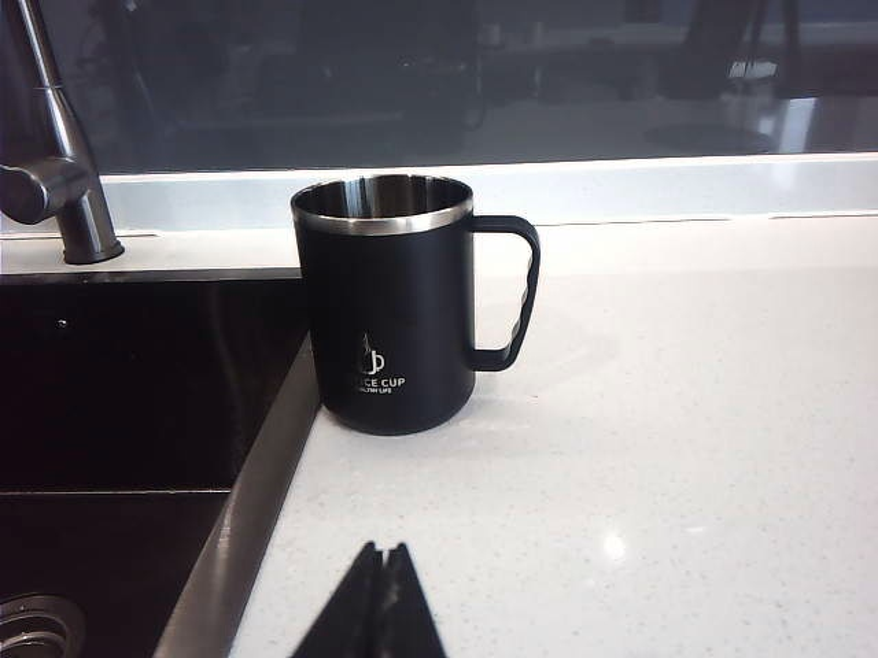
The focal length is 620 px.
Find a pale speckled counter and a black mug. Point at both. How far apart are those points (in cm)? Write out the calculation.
Pale speckled counter: at (660, 454), depth ~ 28.1 cm
Black mug: at (395, 309), depth ~ 25.3 cm
Difference across the image ~ 13.4 cm
Depth difference = 28.1 - 25.3 = 2.8 cm
Total distance = sqrt(difference across the image**2 + depth difference**2) = sqrt(13.4**2 + 2.8**2) = 13.7 cm
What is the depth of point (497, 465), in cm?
27.8
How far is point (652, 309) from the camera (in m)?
0.420
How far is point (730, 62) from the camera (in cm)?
55.6
